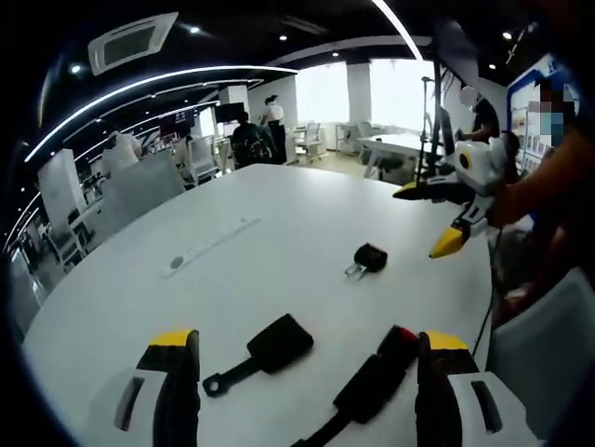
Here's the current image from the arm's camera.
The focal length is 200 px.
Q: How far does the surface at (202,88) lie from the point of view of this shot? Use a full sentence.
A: The surface at (202,88) sits 3855 mm from the camera.
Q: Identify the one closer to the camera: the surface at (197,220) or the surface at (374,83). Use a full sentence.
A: Of the surface at (374,83) and the surface at (197,220), the one nearer the lens is the surface at (197,220).
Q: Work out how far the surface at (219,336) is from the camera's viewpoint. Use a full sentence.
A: The surface at (219,336) sits 240 mm from the camera.
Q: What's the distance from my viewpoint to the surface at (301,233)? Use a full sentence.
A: As far as I can tell, the surface at (301,233) is 436 mm from the camera.
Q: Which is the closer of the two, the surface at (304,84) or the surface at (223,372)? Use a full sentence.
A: From the camera's viewpoint, the closer of the surface at (304,84) and the surface at (223,372) is the surface at (223,372).
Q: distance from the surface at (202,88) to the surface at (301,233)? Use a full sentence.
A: The estimated distance from the surface at (301,233) to the surface at (202,88) is 6249 mm.
